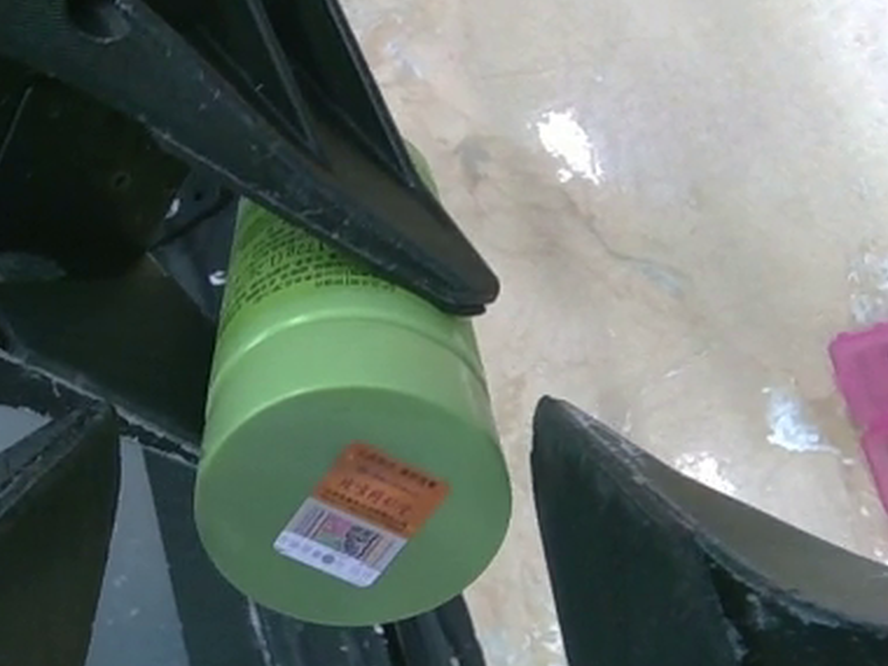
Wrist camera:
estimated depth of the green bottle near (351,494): 140 mm.
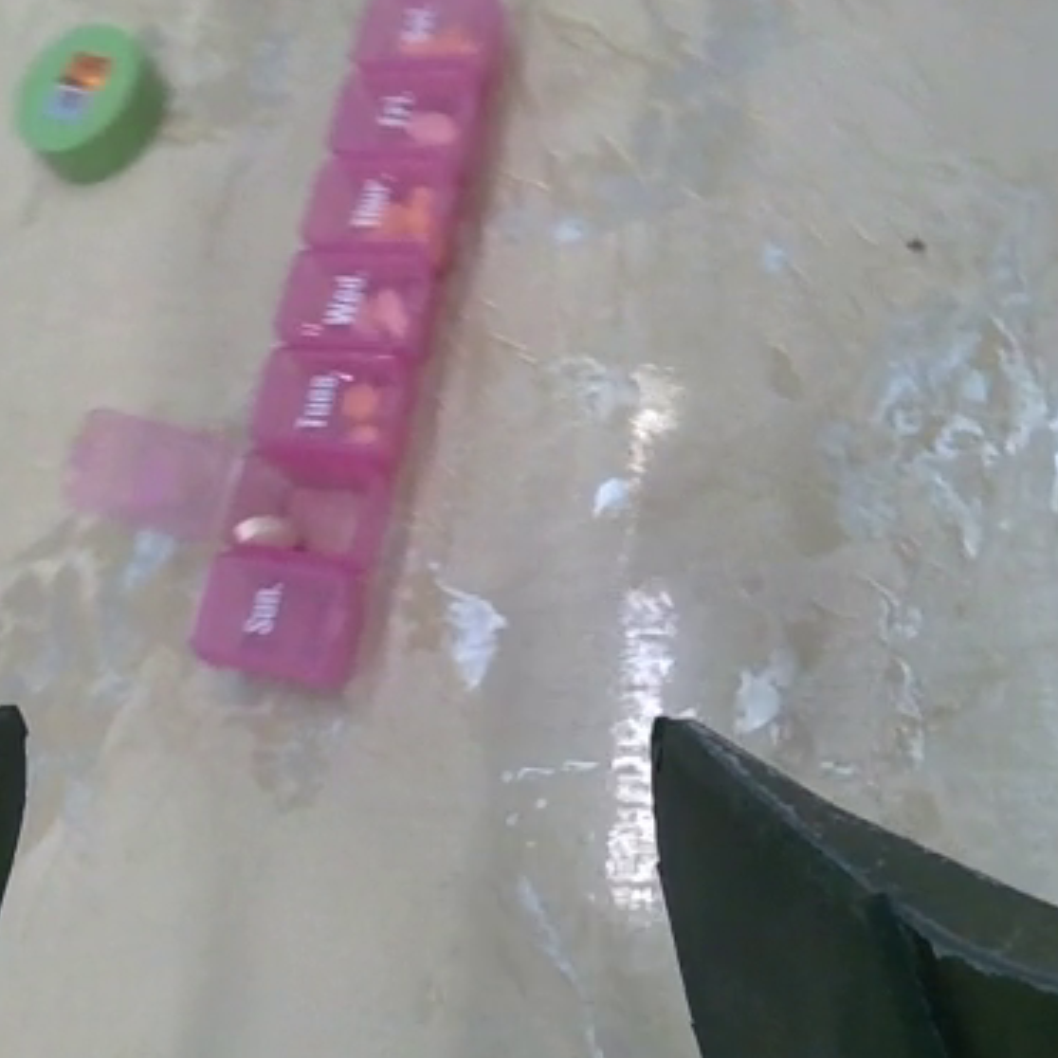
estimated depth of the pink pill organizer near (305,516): 292 mm.
